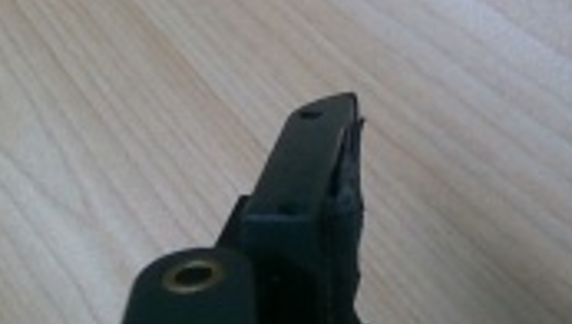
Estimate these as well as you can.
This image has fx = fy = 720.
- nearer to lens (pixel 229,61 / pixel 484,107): pixel 484,107
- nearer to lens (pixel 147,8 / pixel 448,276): pixel 448,276
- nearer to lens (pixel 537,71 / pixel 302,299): pixel 302,299
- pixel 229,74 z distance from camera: 17 cm
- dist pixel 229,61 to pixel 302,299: 10 cm
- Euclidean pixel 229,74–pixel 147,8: 3 cm
